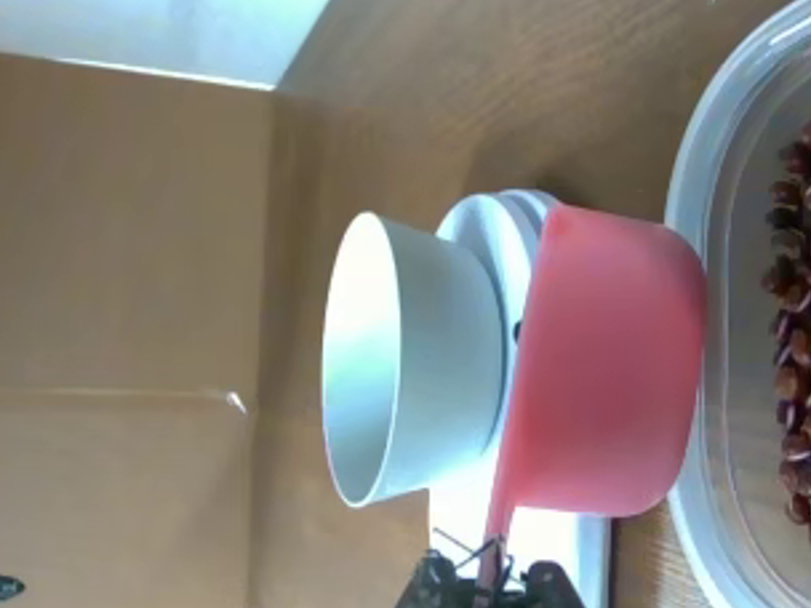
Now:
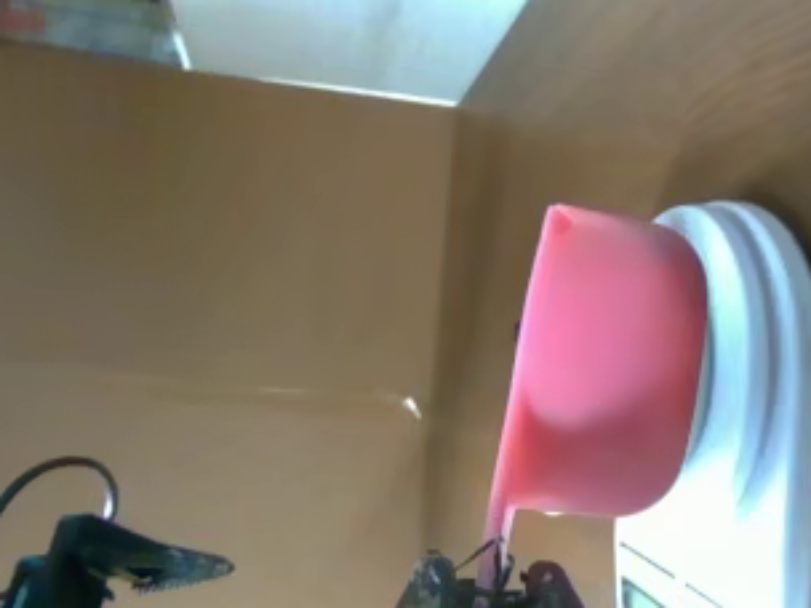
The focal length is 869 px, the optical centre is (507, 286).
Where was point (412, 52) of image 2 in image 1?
[221, 33]
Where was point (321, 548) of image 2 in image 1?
[143, 555]
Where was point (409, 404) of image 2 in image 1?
[233, 398]
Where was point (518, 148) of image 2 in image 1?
[334, 134]
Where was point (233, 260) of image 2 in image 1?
[31, 255]
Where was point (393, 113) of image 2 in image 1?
[205, 97]
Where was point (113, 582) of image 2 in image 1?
out of view
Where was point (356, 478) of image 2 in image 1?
[179, 480]
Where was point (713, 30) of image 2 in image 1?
[510, 20]
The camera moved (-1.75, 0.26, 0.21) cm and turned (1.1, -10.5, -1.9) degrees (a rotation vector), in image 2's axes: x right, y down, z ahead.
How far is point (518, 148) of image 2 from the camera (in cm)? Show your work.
Same point in image 1: (334, 134)
Lens distortion: small
With the camera's turn undone = (334, 134) rotated by (-1.1, 10.5, 1.9) degrees = (500, 151)
Parallax in x = 500 − 518 = -18 px
Pixels from centre = 500 − 507 = -7 px
Depth = (focal length × move right − pixels from centre × move ahead) / parallax = (869 × (-1.75) − (-7) × 0.21) / (-18) = (-1520.75 − (-1.47)) / (-18) = -1519.28 / (-18) = 84.4 cm
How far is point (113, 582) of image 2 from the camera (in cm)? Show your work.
Same point in image 1: out of view, so can't triangulate
Depth by eye ≈ 47.6 cm
